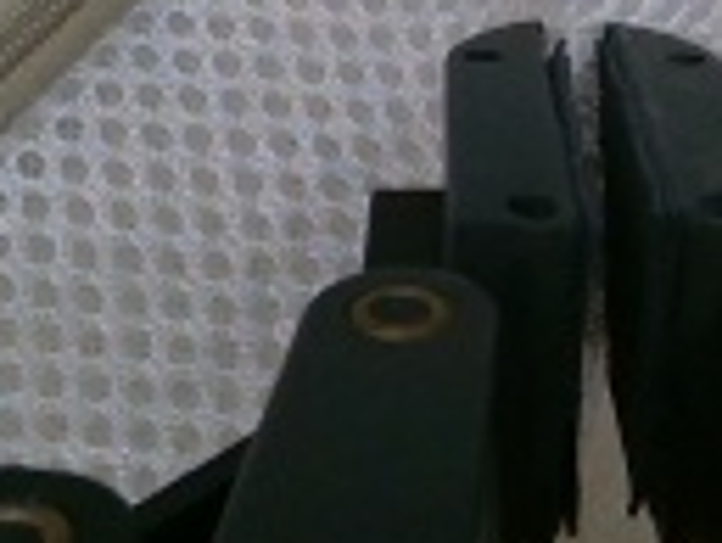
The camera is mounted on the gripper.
**Question:** Which is nearer to the camera, would you say: the spot at column 316, row 461 or the spot at column 75, row 2?
**Answer:** The spot at column 316, row 461

**Question:** From where this photo was taken, how far away is the spot at column 416, row 377?
**Answer:** 6.7 cm

**Question:** Tell me if the spot at column 153, row 333 is beyond 4 cm from the camera. Answer yes or no.
**Answer:** Yes

